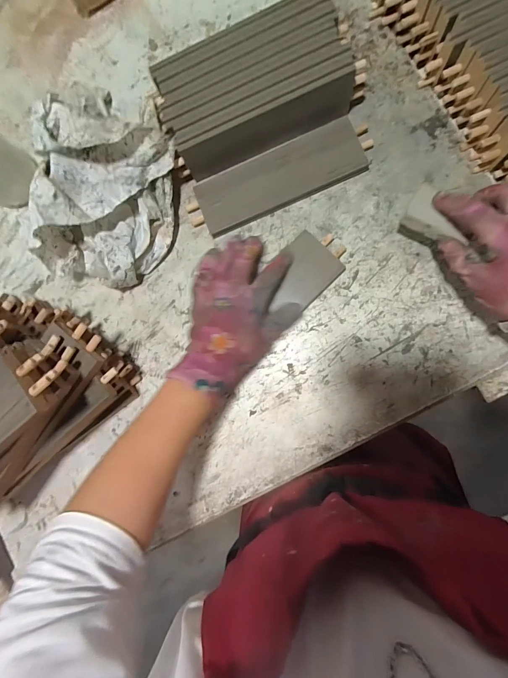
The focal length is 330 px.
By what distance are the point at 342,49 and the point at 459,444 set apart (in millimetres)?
1378

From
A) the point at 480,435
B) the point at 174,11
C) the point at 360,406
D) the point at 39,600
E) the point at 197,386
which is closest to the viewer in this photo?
the point at 39,600

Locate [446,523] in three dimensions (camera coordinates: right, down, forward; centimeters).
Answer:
(13.2, 12.6, 22.3)

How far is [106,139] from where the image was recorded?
32.3 cm

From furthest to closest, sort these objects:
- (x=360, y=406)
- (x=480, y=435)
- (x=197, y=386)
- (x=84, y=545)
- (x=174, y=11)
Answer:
(x=480, y=435)
(x=174, y=11)
(x=360, y=406)
(x=197, y=386)
(x=84, y=545)

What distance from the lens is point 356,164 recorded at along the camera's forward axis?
38.0 cm

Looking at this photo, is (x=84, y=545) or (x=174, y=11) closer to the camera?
(x=84, y=545)

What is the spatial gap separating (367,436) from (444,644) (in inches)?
8.95

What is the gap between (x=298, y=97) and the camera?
354 mm

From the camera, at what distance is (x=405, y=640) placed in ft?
0.528

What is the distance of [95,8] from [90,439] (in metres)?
0.574

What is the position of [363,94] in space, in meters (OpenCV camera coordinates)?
(0.134, -0.298, 0.399)

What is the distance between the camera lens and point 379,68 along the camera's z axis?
399 mm

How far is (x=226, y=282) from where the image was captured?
1.145 feet

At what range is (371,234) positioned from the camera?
0.389 metres

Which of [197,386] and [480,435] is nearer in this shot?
[197,386]

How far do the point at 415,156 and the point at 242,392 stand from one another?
34.6 cm

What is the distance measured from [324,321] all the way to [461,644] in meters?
0.288

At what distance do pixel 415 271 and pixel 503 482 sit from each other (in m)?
1.215

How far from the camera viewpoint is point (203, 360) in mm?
322

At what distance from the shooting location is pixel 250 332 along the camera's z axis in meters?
0.335

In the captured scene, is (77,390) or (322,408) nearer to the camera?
(77,390)

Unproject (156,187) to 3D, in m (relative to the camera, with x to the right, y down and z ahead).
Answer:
(-0.115, -0.178, 0.385)
